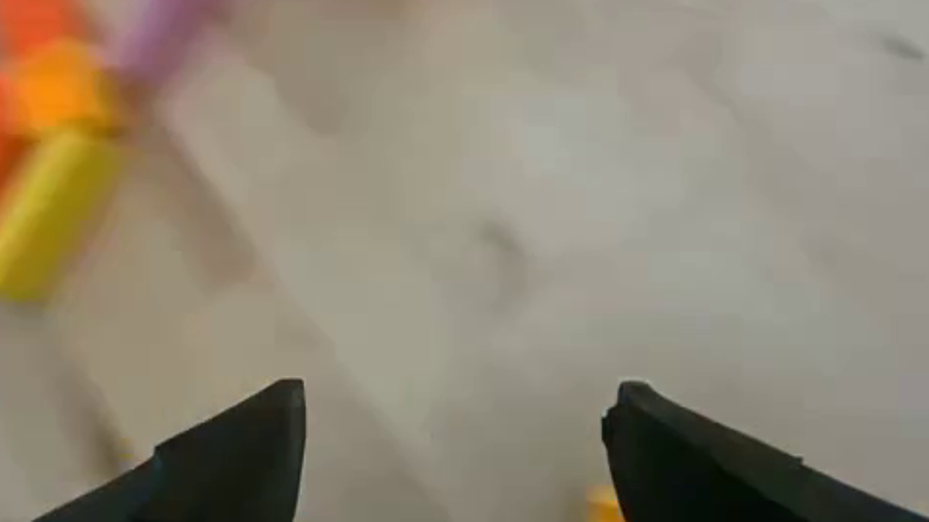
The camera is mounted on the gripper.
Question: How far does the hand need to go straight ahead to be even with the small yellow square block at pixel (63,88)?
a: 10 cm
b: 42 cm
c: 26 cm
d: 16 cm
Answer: d

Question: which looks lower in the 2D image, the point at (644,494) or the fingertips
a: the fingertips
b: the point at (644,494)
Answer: b

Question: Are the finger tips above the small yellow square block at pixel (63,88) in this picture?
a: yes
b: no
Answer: b

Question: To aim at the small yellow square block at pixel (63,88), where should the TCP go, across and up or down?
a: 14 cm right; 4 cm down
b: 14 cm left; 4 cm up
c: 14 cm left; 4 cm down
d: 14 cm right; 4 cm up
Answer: b

